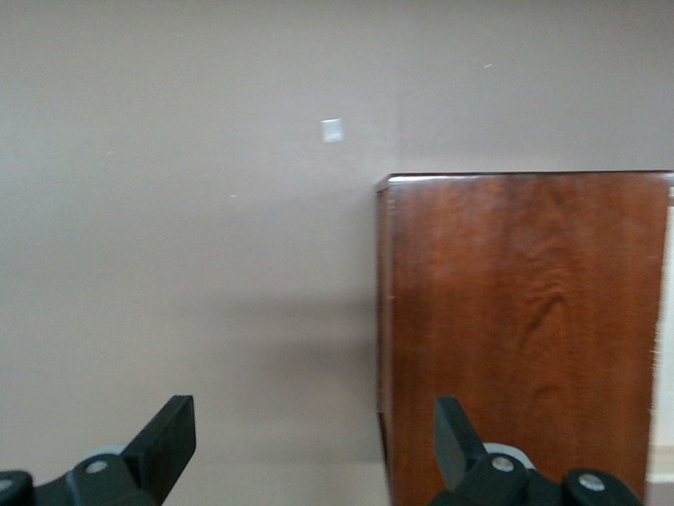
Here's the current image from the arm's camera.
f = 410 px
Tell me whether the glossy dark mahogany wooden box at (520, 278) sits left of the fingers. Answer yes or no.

no

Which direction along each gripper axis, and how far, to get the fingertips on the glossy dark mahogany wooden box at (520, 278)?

right by 177 mm, then up by 24 mm, then forward by 216 mm

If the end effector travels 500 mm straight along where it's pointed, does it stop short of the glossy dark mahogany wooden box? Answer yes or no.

no

